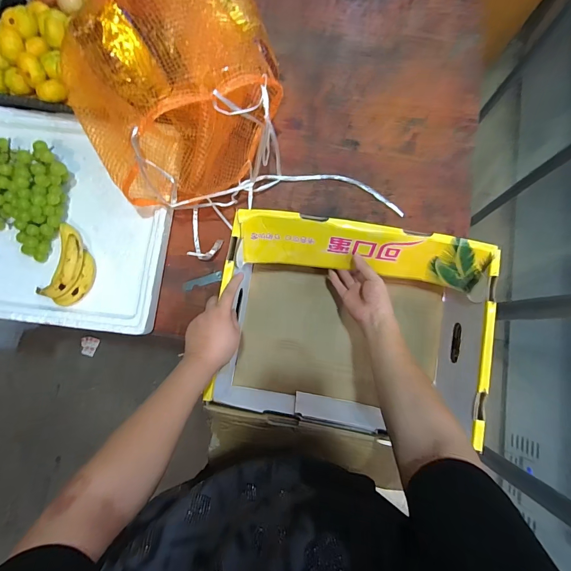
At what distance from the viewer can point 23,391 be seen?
5.489ft

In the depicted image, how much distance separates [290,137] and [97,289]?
0.54m

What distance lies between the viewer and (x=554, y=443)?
107.7cm

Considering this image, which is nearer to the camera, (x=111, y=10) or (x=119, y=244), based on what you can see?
(x=111, y=10)

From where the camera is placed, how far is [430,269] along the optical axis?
60.9 cm

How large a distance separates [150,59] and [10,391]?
1.77m

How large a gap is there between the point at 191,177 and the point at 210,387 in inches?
14.10

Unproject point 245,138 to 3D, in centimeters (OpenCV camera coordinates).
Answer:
(-8.0, -28.8, 66.9)

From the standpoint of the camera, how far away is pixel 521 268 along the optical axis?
1.26m

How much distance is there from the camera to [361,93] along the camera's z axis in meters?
0.78

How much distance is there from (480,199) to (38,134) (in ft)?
4.47

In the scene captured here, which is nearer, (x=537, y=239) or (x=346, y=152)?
(x=346, y=152)

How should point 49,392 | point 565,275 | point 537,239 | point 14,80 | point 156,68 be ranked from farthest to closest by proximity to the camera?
point 49,392
point 537,239
point 565,275
point 14,80
point 156,68

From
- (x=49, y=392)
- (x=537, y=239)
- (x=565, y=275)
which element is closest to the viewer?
(x=565, y=275)

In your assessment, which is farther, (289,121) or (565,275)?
(565,275)

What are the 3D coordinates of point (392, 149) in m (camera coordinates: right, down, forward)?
(0.236, -0.301, 0.753)

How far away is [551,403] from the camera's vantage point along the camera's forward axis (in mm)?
1101

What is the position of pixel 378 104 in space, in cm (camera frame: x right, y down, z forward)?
(21.0, -41.1, 77.4)

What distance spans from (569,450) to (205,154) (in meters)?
1.29

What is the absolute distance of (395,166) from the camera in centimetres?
74.4

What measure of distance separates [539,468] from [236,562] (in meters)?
1.31

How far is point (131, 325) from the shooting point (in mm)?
673

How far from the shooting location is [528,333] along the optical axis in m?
1.21
